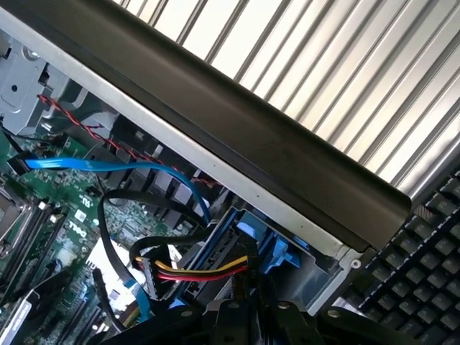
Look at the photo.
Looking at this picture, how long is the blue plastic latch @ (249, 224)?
roughly 0.7 inches

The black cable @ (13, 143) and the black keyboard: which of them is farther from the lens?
the black cable

